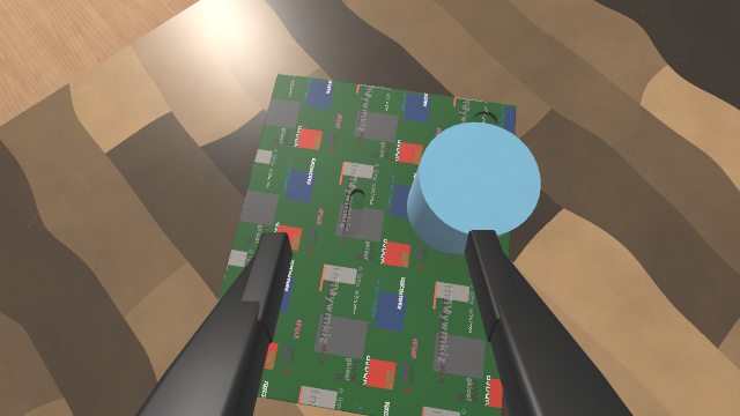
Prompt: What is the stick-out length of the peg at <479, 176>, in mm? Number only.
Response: 49

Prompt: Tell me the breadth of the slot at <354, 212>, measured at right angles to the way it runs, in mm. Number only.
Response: 8

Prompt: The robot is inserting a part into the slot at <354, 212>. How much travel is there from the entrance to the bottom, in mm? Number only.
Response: 6

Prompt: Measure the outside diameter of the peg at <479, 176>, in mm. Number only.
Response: 51

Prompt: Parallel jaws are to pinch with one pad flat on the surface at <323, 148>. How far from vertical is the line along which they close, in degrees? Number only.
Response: 0

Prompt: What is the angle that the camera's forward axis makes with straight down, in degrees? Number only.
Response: 16

